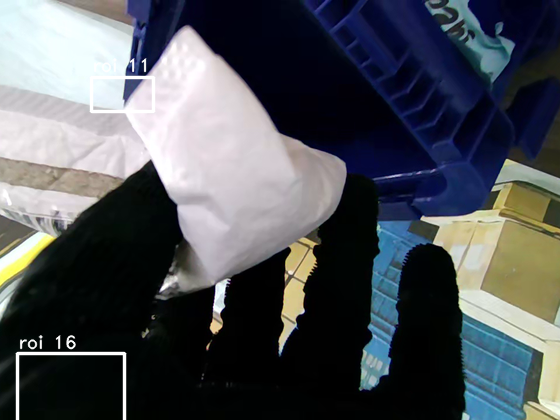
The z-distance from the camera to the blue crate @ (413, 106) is 138 mm.
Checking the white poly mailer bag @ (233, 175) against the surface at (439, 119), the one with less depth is the white poly mailer bag @ (233, 175).
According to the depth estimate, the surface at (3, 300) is 320 mm from the camera.
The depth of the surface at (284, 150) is 81 mm.
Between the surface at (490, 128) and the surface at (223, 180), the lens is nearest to the surface at (223, 180).
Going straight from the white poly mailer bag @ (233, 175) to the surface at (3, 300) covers 396 mm.
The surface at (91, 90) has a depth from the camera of 487 mm.
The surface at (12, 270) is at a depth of 343 mm.
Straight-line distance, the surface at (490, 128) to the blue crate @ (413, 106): 43 mm.
